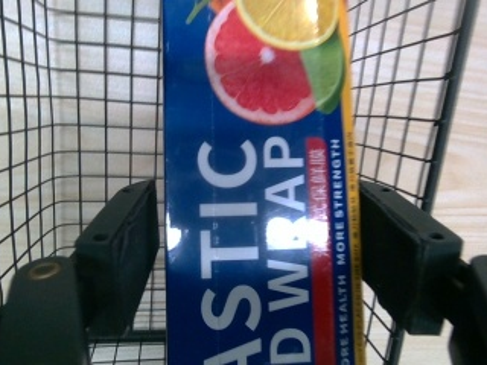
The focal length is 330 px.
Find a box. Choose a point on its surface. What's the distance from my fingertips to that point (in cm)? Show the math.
Where the fingertips would meet: at (249, 204), depth ≈ 11.4 cm
Box: at (264, 277), depth ≈ 6.9 cm
Ahead = object depth - fingertip depth = 6.9 - 11.4 = -4.5 cm
Right of the fingertips ≈ -0.1 cm
Down from the fingertips ≈ 1.2 cm
Total distance = √(ahead² + right² + down²) = √((-4.5)² + (-0.1)² + 1.2²) = 4.7 cm
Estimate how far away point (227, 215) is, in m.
0.069
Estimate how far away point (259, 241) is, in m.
0.069
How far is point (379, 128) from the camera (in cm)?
18.7
